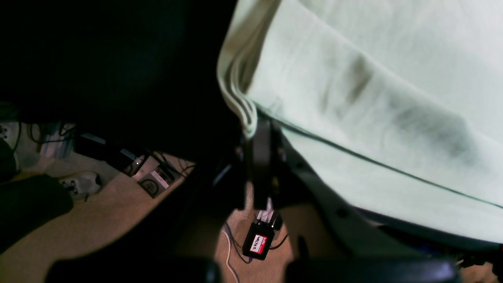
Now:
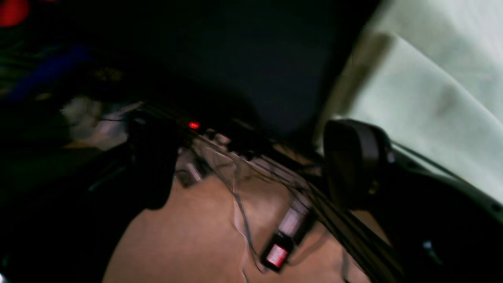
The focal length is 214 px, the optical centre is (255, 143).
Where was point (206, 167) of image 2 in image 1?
[173, 172]
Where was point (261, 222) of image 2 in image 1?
[240, 216]
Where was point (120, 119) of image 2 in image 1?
[64, 138]
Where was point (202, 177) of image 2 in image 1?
[171, 183]
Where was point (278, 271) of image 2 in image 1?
[261, 257]
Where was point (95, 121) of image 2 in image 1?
[38, 145]
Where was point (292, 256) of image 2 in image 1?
[273, 240]
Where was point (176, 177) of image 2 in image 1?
[142, 187]
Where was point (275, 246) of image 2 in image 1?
[256, 236]
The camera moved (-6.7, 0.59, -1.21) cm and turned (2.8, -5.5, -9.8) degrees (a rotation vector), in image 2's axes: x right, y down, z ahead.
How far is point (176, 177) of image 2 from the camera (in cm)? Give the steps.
In image 1: (142, 187)
Lens distortion: small
With the camera's turn undone = (142, 187) rotated by (-2.8, 5.5, 9.8) degrees = (160, 178)
Parallax in x = 160 - 176 = -16 px
Pixels from centre = 160 - 255 = -95 px
Depth = (focal length · move right - pixels from centre · move ahead) / parallax = (214 · (-6.7) - (-95) · (-1.21)) / (-16) = (-1433.8 - 114.95) / (-16) = -1548.75 / (-16) = 96.8 cm
